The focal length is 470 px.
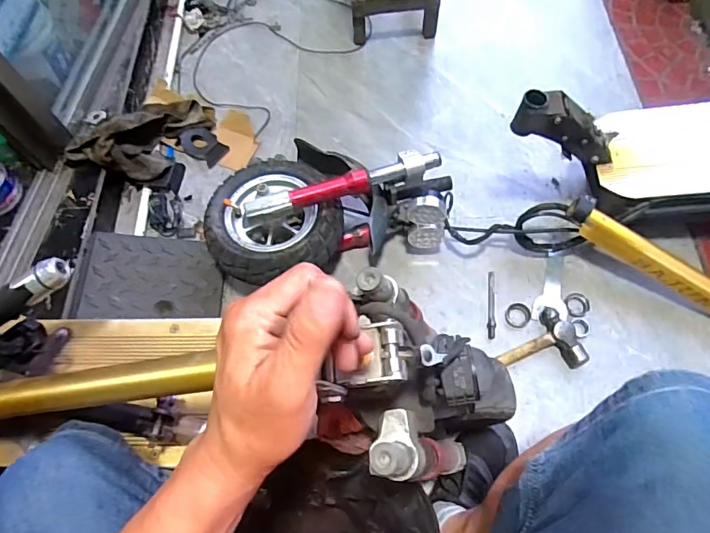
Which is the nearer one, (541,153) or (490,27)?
(541,153)

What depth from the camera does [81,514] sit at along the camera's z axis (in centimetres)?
39.0

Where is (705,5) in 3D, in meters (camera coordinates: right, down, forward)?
(0.923, -0.686, 1.241)

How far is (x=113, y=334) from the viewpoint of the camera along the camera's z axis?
63.3cm

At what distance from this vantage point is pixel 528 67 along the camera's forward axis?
1158mm

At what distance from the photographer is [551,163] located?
3.336 feet

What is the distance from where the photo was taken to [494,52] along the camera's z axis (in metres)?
1.19

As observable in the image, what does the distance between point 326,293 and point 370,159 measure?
0.83m

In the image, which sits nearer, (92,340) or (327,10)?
(92,340)

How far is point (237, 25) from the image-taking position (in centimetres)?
126.0

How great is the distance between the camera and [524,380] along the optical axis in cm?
83.3

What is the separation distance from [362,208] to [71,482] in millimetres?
677

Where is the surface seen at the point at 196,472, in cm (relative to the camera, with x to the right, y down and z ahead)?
(-9.1, 11.9, 27.1)

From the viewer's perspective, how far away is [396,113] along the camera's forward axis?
110.5cm

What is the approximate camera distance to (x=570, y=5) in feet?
4.03

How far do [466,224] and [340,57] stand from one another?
55.4cm

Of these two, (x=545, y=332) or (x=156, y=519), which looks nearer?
(x=156, y=519)

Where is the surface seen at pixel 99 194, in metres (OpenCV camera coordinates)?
(-0.521, -0.146, 0.960)

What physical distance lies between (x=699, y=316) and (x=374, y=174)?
64.7cm

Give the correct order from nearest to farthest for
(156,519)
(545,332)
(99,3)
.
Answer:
1. (156,519)
2. (545,332)
3. (99,3)

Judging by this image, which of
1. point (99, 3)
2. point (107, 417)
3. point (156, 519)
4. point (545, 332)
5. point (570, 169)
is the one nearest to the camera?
point (156, 519)

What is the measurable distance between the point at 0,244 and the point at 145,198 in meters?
0.28

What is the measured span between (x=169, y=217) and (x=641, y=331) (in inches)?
37.31
